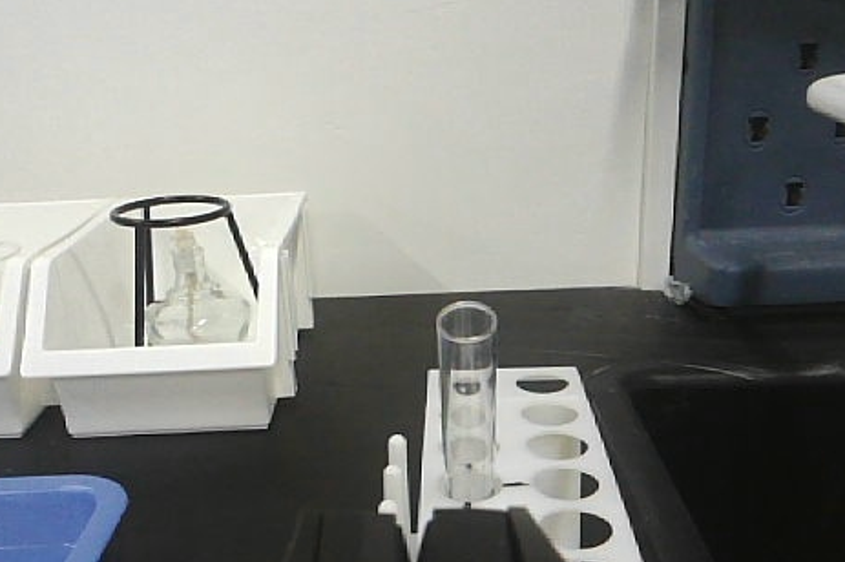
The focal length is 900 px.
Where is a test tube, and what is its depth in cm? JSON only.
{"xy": [468, 325], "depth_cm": 34.0}
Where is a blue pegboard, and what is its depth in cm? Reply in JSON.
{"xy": [780, 199], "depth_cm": 77.5}
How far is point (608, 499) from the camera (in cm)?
31.9
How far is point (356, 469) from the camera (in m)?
0.533
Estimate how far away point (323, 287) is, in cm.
83.9
